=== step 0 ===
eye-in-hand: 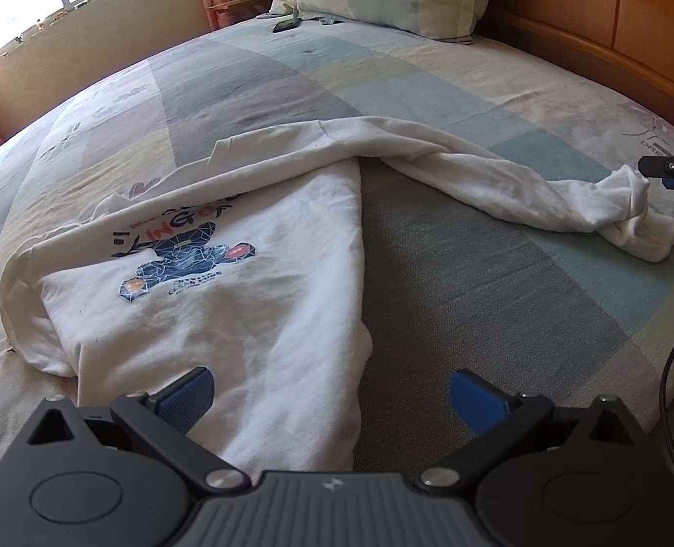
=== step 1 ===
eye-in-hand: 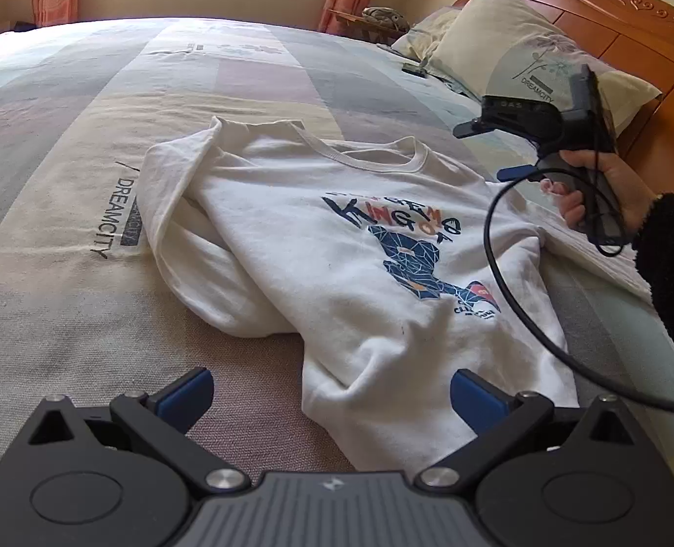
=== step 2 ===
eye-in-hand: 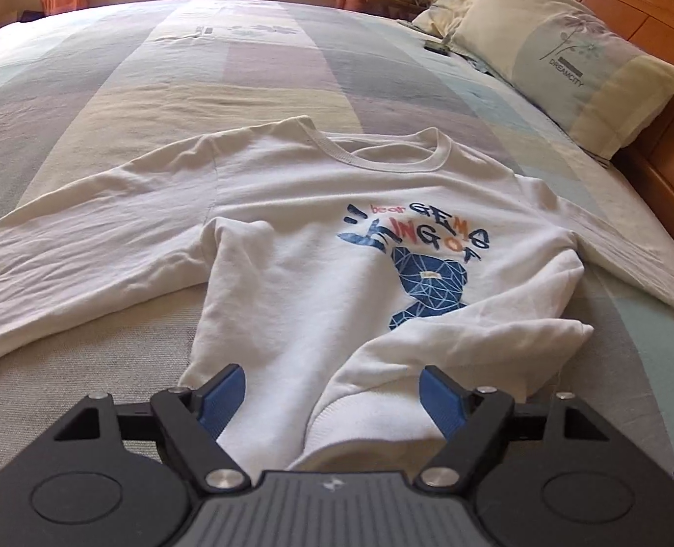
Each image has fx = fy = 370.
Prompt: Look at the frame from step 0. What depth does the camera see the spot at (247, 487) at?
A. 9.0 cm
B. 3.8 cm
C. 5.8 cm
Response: C

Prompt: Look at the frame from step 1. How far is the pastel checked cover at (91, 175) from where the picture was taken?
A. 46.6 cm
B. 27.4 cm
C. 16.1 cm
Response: B

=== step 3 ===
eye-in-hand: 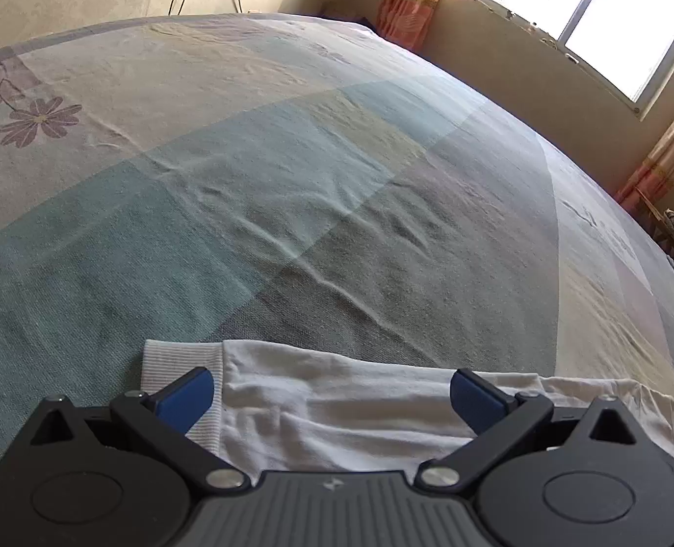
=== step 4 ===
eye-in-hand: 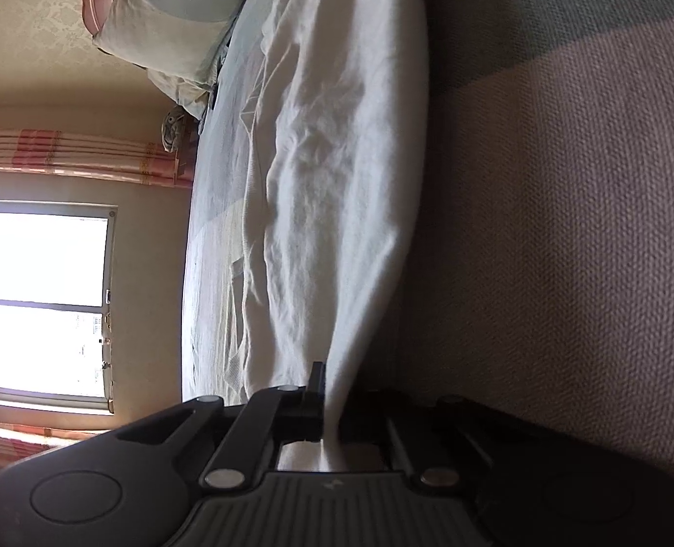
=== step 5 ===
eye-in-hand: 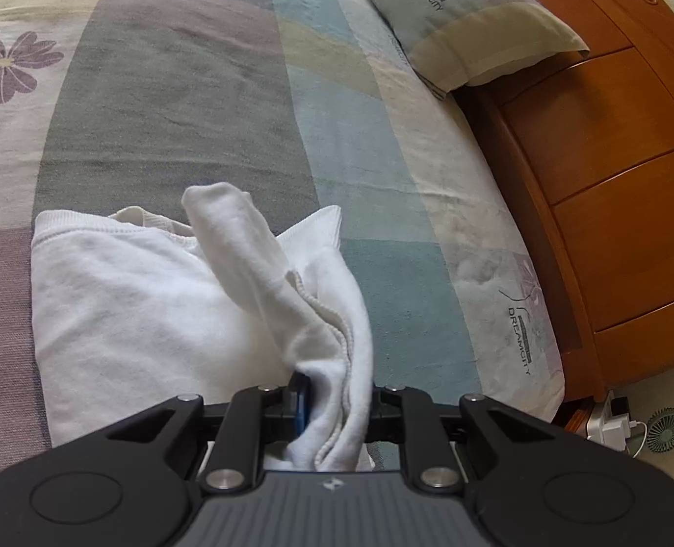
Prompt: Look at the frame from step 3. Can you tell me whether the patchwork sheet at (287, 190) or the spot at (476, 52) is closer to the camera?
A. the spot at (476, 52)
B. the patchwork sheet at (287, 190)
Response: B

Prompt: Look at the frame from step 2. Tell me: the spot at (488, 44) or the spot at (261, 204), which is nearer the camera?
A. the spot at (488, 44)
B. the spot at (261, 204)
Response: B

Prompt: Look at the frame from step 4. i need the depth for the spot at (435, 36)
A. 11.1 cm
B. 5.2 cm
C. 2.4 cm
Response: A

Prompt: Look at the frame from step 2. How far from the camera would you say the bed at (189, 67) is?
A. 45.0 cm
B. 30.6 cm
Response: A

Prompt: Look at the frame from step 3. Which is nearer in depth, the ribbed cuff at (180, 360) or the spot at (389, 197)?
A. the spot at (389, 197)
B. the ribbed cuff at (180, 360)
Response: B

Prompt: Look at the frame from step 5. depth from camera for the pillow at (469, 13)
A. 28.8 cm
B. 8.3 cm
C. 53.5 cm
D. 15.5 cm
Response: C

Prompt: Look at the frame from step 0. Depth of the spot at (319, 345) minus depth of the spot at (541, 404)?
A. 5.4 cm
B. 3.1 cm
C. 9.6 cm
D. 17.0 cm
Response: C

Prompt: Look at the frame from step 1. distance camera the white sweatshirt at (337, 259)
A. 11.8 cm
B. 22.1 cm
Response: B

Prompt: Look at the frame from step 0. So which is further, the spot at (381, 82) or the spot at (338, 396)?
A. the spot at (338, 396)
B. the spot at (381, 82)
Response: B

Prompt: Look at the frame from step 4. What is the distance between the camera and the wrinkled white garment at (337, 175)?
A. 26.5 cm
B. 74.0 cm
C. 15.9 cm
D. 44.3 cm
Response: C

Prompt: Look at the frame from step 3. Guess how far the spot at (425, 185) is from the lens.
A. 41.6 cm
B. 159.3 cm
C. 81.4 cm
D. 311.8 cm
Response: A

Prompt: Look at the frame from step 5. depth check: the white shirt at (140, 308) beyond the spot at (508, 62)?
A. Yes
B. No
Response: B

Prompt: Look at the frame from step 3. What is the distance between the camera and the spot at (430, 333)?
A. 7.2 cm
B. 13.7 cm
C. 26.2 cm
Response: C

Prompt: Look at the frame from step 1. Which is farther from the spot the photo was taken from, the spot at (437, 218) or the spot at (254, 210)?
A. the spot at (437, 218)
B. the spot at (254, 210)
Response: A

